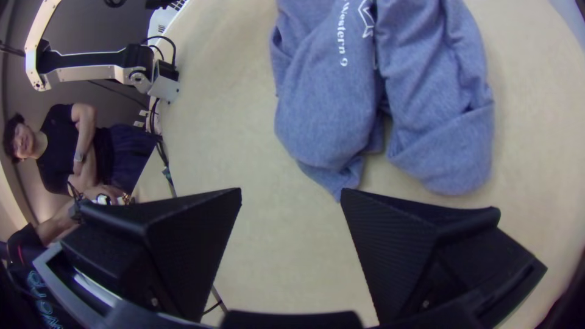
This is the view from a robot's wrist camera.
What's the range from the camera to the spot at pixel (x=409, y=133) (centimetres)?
about 14.2 centimetres
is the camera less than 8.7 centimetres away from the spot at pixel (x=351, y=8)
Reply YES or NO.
NO
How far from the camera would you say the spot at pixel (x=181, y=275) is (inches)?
about 1.9 inches
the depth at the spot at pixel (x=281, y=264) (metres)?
about 0.227 metres
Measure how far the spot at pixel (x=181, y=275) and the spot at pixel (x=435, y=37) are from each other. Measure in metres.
about 0.201 metres
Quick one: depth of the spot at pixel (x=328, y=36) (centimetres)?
about 16.5 centimetres
